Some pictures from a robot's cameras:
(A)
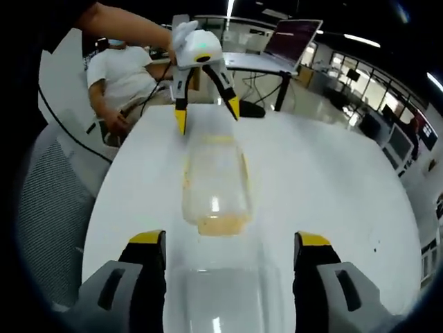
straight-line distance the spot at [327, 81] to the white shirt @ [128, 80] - 5.218 m
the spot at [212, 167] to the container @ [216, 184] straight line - 0.038 m
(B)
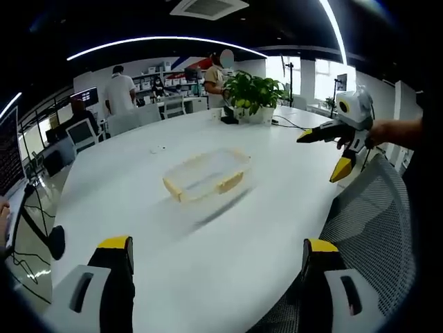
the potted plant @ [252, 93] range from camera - 0.722 m
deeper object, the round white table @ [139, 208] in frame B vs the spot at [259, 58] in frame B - the spot at [259, 58] in frame B
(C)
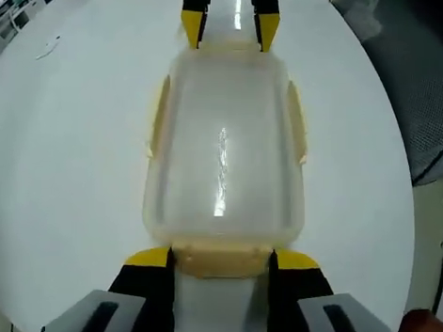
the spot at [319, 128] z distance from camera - 0.167 m
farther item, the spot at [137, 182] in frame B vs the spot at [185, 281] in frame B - the spot at [137, 182] in frame B
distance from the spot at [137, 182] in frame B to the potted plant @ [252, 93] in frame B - 0.717 m
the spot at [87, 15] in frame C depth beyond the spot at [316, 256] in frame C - 0.135 m
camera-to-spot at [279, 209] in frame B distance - 0.277 m
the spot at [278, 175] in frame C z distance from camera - 0.138 m
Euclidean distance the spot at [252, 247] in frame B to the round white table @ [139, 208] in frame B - 0.250 m
